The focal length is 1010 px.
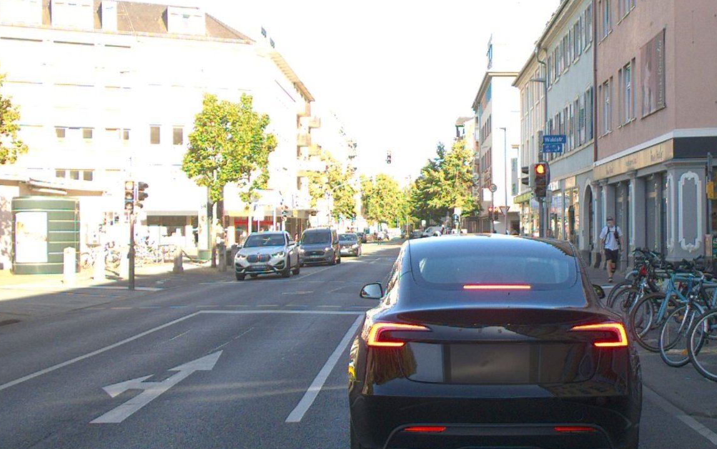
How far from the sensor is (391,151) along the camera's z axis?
64.8 meters

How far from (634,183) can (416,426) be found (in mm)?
27852

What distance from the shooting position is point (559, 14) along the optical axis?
46496 millimetres

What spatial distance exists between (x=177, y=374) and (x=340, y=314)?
7.27 m

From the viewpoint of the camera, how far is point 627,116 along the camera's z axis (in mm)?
33636

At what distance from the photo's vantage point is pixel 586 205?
4227cm

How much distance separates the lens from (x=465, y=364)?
5650 mm

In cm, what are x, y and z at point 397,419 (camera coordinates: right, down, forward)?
(22, 103, 561)

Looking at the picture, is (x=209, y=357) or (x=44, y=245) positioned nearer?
(x=209, y=357)

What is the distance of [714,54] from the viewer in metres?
26.3

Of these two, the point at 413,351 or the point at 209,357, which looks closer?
the point at 413,351

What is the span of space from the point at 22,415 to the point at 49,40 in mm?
76306

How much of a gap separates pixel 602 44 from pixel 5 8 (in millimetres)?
57296

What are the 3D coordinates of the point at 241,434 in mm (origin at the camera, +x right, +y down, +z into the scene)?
(-876, 1503, 7720)

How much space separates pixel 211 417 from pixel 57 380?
10.5ft

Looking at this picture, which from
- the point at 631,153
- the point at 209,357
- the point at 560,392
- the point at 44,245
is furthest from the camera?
the point at 44,245

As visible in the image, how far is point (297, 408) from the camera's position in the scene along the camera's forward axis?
8.68 meters

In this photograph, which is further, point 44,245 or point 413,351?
point 44,245

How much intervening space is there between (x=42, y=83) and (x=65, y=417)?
76.2 meters

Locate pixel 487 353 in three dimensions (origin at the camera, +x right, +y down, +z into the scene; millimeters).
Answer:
(731, 697, 5680)

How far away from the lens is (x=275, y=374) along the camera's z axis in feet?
35.0

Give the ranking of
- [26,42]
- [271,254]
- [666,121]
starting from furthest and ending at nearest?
[26,42] → [271,254] → [666,121]

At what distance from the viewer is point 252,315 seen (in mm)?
18397
